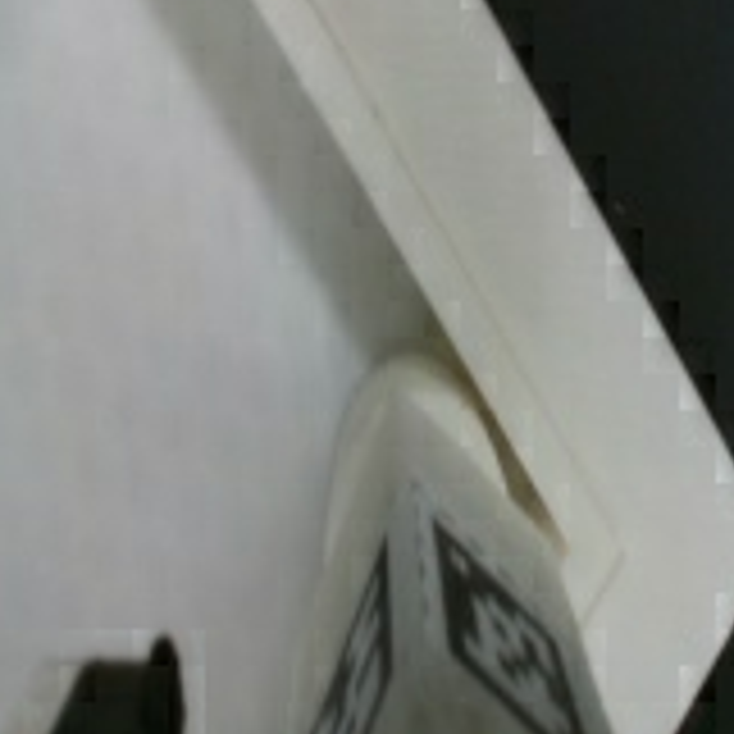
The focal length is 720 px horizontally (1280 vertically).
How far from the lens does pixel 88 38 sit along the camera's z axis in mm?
146

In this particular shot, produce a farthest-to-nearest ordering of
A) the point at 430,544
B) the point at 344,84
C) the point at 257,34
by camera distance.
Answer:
the point at 257,34 → the point at 344,84 → the point at 430,544

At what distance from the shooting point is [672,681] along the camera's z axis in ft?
0.42

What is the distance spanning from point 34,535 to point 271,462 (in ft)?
0.16

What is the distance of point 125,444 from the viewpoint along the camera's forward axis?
153 millimetres

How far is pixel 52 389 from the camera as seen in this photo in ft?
0.50

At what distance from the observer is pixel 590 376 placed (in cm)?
12.5

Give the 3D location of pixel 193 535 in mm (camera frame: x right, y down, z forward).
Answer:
(-36, 20, 154)

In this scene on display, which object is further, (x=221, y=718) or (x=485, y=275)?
(x=221, y=718)

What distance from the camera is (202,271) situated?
0.15m

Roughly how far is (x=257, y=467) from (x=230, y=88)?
4.4 cm

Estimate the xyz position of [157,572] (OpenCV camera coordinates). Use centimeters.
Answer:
(-4.3, 2.4, 15.5)

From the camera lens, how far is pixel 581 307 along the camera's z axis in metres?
0.12

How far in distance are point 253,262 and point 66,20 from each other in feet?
0.14

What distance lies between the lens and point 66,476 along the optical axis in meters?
0.15

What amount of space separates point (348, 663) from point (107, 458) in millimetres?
82

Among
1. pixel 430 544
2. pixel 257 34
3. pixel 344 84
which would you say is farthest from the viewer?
pixel 257 34

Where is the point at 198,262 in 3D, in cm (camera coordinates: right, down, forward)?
(-3.4, -1.2, 14.9)

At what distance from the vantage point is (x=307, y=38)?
4.73 inches

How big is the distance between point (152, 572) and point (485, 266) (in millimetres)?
79

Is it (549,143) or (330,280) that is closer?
(549,143)

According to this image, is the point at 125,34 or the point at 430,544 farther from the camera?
the point at 125,34
